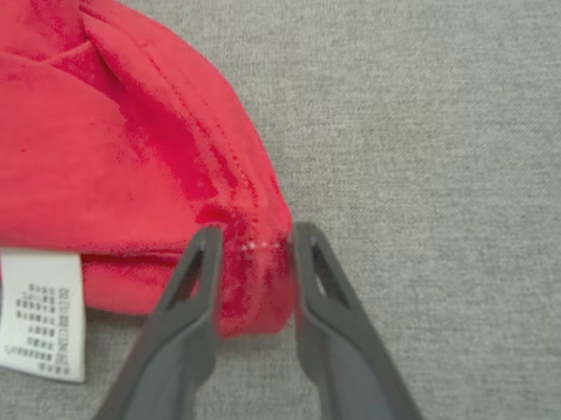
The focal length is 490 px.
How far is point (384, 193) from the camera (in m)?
0.135
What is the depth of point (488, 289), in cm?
11.9
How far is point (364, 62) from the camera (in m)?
0.163
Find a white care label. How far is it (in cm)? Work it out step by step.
Position in the image: (39, 343)
Opposite edges: (37, 374), (45, 251)
Apparent span = sqrt((45 - 37)^2 + (374 - 251)^2) = 123 px
Physical span ≈ 3.0 cm
Depth = focal length * physical span / apparent span = 490 * 3.0 / 123 = 12.0 cm
